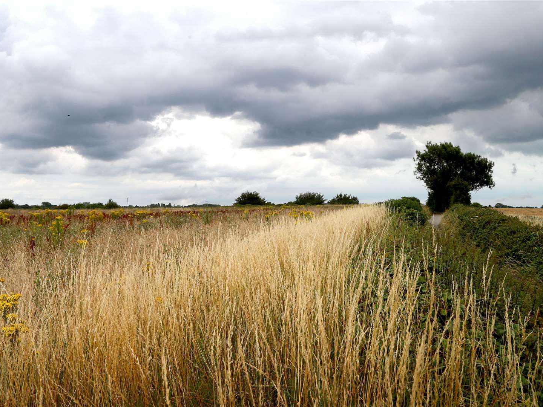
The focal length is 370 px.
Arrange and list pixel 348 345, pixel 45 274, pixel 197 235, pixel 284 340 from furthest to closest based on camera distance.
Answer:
1. pixel 197 235
2. pixel 45 274
3. pixel 284 340
4. pixel 348 345

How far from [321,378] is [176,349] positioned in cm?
113

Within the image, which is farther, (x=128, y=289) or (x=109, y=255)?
(x=109, y=255)

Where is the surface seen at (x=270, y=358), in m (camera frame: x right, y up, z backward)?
(-0.01, -1.13, -2.66)

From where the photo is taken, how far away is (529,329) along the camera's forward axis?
3960 mm

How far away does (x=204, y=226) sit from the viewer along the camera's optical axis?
10573 millimetres

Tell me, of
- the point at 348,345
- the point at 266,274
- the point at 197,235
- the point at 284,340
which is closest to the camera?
the point at 348,345

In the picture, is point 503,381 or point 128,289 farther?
point 128,289

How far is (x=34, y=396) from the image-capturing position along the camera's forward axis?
212 centimetres

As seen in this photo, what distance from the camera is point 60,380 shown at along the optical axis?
2497mm

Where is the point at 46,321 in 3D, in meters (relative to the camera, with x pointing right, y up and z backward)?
(-1.80, -0.95, -2.85)

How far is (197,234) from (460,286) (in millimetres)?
5645

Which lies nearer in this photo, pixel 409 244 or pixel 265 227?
pixel 409 244

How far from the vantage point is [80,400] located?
2.31 metres

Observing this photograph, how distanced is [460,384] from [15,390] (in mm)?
2820

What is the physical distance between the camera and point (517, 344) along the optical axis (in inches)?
128

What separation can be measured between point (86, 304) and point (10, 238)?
603cm

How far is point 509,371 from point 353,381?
87 centimetres

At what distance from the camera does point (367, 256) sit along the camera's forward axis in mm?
4617

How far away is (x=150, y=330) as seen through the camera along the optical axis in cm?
277

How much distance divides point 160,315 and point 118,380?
643mm

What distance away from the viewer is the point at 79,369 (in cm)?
229

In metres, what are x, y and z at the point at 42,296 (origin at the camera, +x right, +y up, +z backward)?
(-2.29, -0.93, -3.54)
